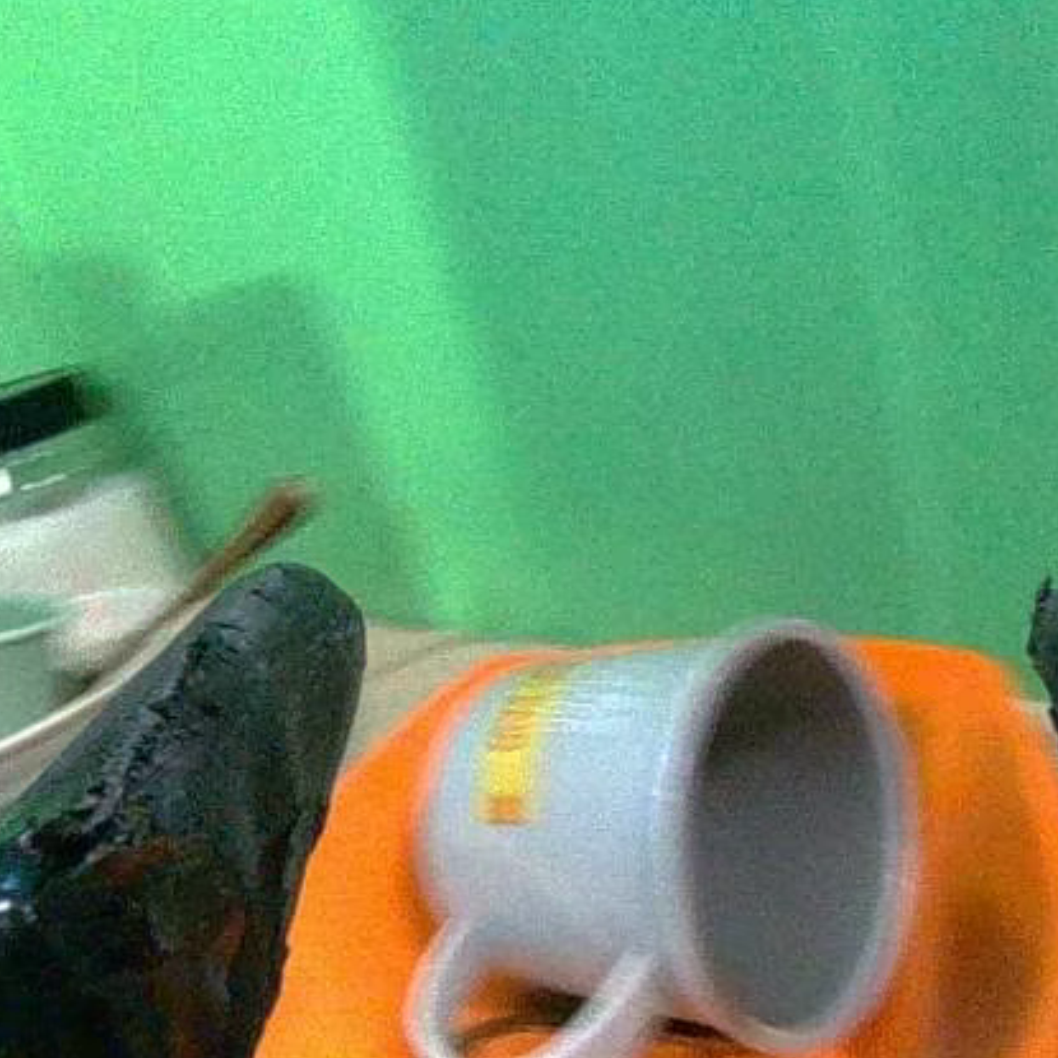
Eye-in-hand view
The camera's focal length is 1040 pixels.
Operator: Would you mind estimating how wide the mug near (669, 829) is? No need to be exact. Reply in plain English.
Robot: The width across the mug near (669, 829) works out to 10 cm.
